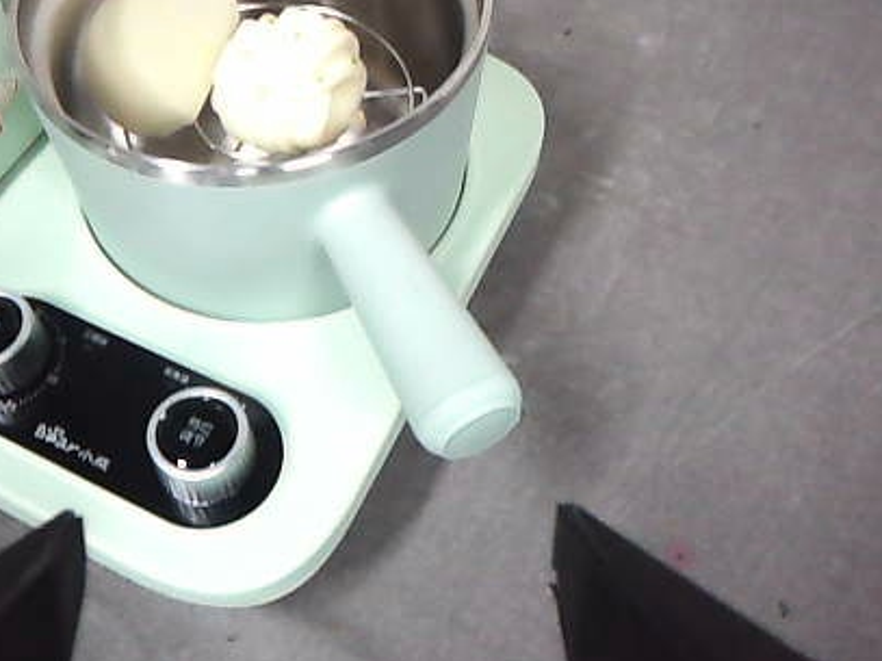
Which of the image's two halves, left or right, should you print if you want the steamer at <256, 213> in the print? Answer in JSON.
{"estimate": "left"}
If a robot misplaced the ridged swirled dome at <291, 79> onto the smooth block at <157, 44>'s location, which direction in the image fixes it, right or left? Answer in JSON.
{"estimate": "right"}
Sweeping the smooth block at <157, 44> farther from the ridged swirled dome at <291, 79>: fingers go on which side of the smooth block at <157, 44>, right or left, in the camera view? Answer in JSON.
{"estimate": "right"}
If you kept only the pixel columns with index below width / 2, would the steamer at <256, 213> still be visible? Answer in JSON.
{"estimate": "yes"}
